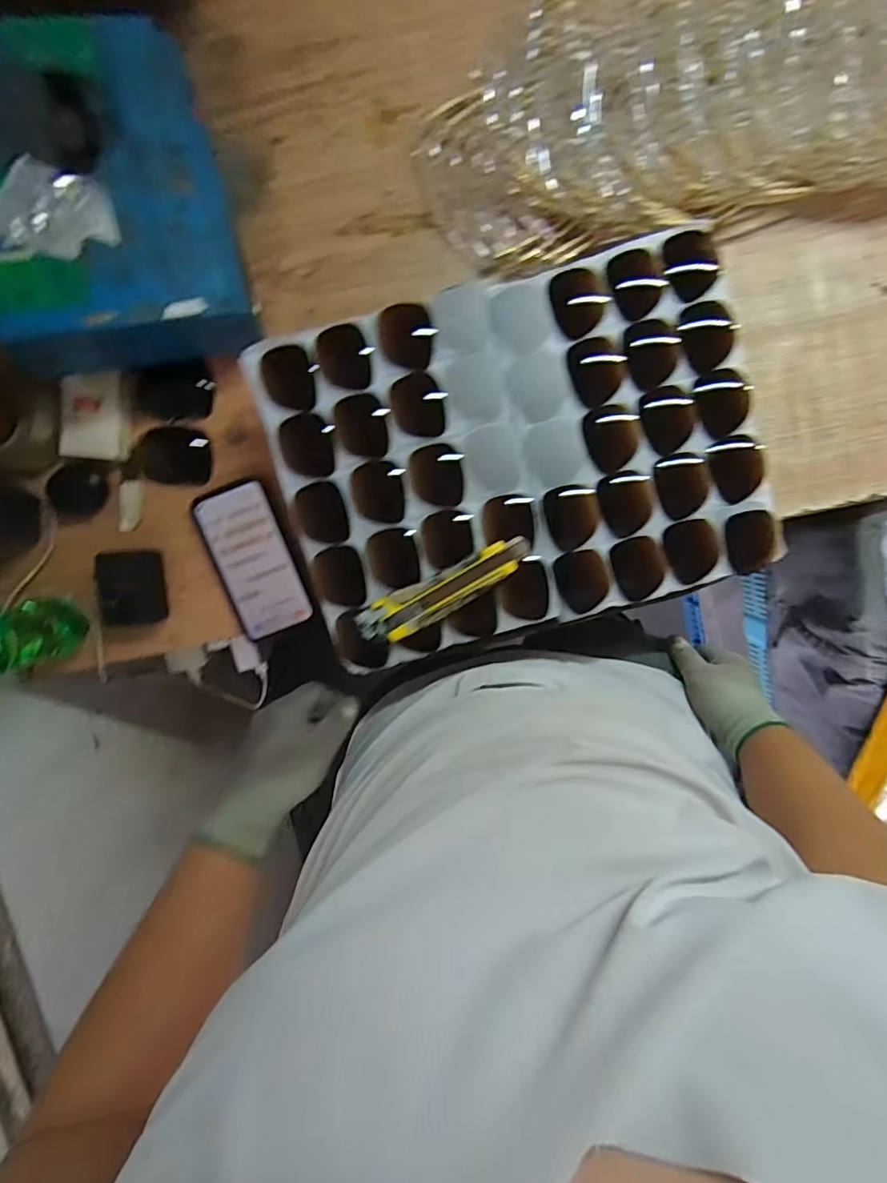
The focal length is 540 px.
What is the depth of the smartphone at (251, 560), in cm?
55.4
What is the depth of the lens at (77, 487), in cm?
54.7
